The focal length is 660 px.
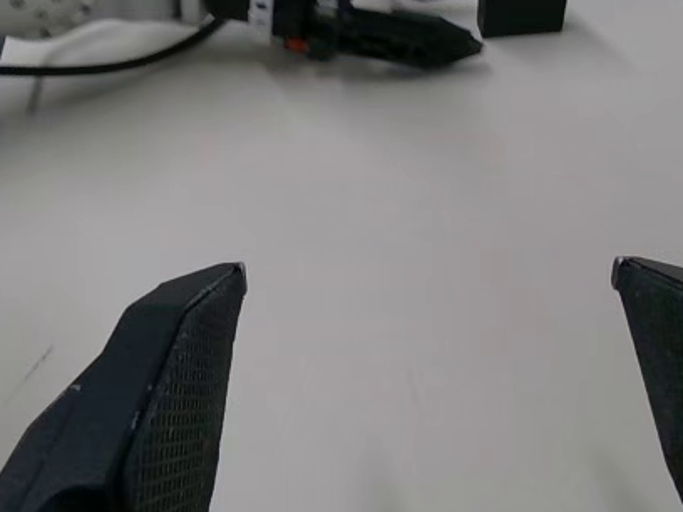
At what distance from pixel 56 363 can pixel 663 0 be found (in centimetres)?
34.3

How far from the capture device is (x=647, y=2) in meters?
0.343

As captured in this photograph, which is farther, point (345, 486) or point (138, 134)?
point (138, 134)

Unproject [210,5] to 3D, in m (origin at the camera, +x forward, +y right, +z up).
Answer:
(0.323, -0.065, 0.124)

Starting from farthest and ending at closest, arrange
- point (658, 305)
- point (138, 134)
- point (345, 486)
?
point (138, 134) > point (345, 486) > point (658, 305)

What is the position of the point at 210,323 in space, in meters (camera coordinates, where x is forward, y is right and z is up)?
(0.086, -0.017, -0.009)

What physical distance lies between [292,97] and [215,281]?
9.19 inches

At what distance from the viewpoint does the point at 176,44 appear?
345mm

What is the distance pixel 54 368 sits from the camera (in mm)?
235

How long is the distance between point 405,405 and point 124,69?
0.238m

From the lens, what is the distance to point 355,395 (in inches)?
8.31

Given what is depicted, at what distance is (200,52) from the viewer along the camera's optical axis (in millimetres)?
344

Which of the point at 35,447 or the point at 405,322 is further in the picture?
the point at 405,322

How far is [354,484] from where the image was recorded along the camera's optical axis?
19.3cm

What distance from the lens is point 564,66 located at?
1.032 ft

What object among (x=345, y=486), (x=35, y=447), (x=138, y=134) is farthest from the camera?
(x=138, y=134)

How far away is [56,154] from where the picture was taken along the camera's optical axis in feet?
0.992

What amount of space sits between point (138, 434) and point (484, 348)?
0.169m

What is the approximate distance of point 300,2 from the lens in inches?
12.15

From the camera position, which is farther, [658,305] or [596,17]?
[596,17]

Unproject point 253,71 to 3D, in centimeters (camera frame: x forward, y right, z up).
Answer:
(32.8, -4.4, 9.3)

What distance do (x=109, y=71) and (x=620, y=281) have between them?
305 mm
